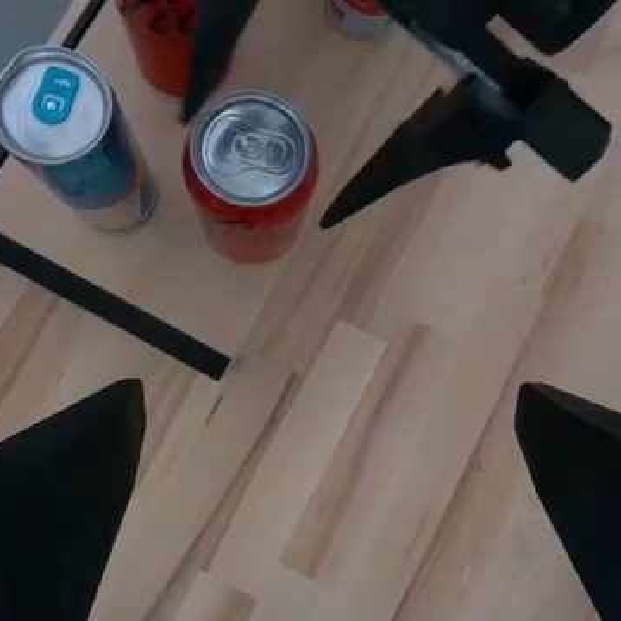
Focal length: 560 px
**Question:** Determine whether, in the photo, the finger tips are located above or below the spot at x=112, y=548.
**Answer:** above

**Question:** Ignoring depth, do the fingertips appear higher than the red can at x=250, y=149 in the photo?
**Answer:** no

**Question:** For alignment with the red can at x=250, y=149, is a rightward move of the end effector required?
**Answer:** no

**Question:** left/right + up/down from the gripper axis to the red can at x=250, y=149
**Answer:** left 3.1 cm and up 4.0 cm

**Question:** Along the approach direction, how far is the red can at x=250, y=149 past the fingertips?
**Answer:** approximately 16.5 cm

